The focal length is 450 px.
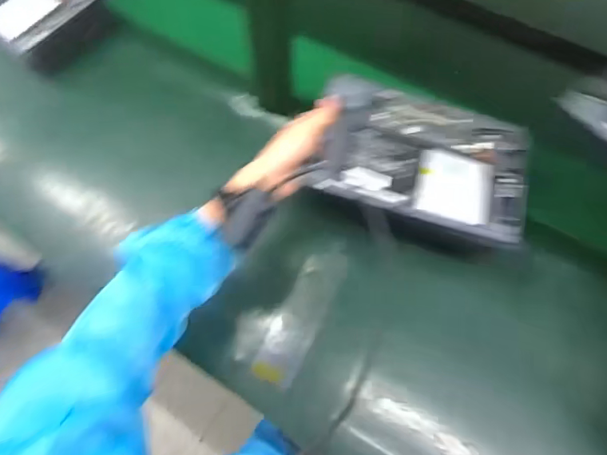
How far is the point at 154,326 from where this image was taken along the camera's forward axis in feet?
1.396

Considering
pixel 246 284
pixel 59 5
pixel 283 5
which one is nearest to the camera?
pixel 246 284

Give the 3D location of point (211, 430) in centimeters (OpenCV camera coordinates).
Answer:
(-24.3, 53.7, 118.0)

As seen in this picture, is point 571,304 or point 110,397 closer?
point 110,397

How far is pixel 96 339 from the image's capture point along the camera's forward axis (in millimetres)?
393

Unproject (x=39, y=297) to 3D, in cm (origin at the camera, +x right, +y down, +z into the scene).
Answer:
(-79.4, 21.0, 133.5)

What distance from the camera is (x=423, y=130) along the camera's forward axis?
1.802 feet

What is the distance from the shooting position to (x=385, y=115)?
21.75 inches

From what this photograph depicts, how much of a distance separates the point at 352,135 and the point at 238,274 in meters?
0.244

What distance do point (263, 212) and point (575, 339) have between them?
390 millimetres

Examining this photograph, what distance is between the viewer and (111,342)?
40.0 centimetres

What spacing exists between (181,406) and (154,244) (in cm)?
89.7

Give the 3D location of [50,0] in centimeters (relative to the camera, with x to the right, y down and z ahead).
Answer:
(-40.1, -36.1, 70.5)

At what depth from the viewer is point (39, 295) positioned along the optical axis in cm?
133.6

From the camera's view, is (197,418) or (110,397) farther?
(197,418)

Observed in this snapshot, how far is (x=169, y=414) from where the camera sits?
116.5 cm

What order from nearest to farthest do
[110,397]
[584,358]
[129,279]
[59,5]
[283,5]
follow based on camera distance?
1. [110,397]
2. [129,279]
3. [584,358]
4. [59,5]
5. [283,5]

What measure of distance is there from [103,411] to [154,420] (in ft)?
2.990

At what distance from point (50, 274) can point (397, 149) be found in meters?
1.211

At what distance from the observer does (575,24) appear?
993 mm

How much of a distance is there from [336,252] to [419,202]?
0.140 meters

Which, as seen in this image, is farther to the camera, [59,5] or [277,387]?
[59,5]

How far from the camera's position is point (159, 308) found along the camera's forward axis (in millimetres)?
428
